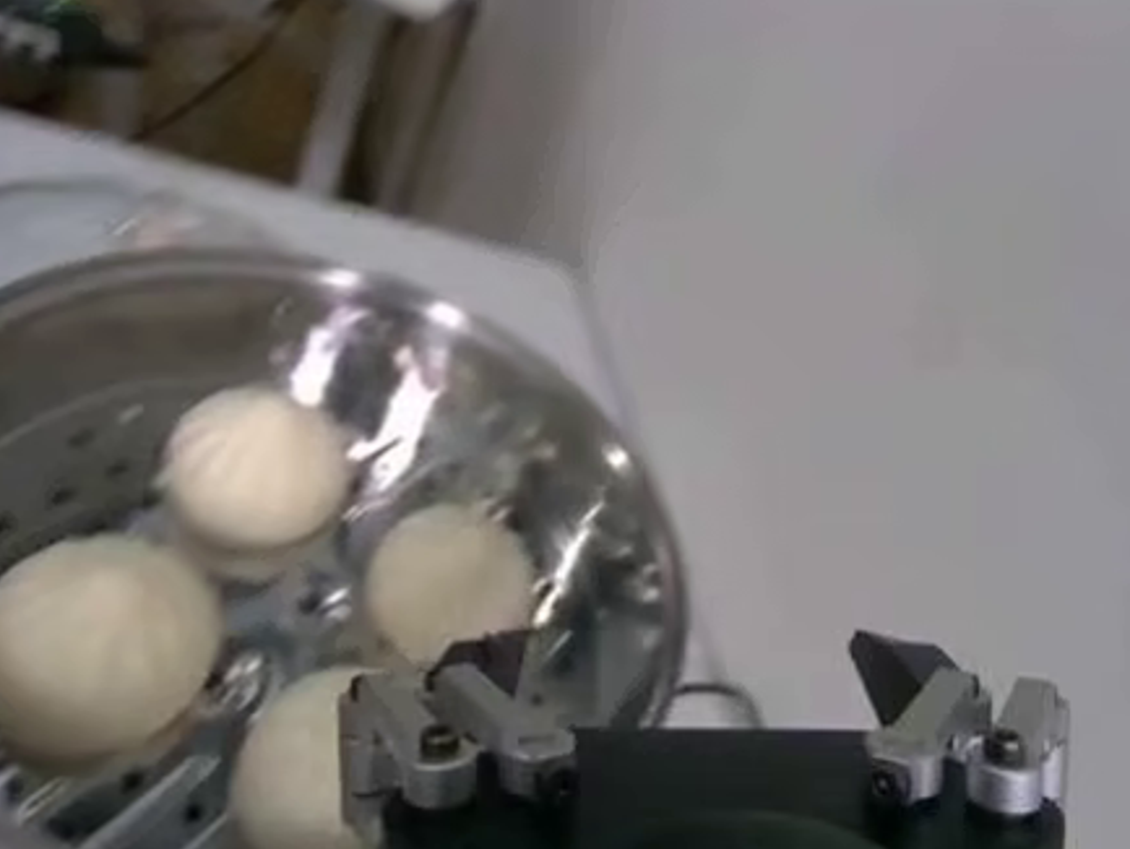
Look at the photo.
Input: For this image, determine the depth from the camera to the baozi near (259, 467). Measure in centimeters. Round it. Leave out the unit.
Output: 37
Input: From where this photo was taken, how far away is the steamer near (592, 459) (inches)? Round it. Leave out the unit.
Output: 17
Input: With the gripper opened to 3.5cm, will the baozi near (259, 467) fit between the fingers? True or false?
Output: false
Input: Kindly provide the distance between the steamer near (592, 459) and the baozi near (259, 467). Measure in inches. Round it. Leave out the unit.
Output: 6
